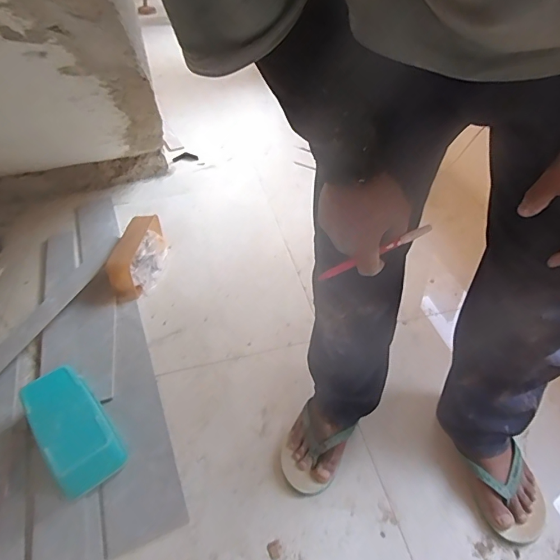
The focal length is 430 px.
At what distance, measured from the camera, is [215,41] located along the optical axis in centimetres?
27.4

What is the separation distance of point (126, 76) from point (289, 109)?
337mm

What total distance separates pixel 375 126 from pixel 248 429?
650mm

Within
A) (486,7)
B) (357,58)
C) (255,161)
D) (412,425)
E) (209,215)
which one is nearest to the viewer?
(486,7)

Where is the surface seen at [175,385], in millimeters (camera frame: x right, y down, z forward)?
(-235, 236, 959)

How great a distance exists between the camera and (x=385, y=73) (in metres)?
0.440

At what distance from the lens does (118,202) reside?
157.9cm

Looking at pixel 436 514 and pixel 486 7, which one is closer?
pixel 486 7

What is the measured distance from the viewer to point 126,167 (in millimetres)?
1660

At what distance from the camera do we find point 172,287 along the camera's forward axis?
1206 mm

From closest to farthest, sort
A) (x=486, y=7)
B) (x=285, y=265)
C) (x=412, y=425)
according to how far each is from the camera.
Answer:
(x=486, y=7)
(x=412, y=425)
(x=285, y=265)

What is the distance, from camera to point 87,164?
162.9 cm

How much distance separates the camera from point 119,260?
3.677 feet

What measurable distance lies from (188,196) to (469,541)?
1.344m

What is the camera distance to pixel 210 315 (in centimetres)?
111.7

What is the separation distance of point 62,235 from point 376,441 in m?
1.188

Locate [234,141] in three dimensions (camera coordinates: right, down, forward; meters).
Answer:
(-0.200, -0.614, 1.887)

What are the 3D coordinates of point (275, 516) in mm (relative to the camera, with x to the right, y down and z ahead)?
(-8, 411, 742)

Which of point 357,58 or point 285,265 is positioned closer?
point 357,58

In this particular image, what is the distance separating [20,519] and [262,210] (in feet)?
3.392

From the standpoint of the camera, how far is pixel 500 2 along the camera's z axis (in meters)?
0.247

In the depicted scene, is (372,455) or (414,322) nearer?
(372,455)

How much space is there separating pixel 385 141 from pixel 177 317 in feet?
2.648
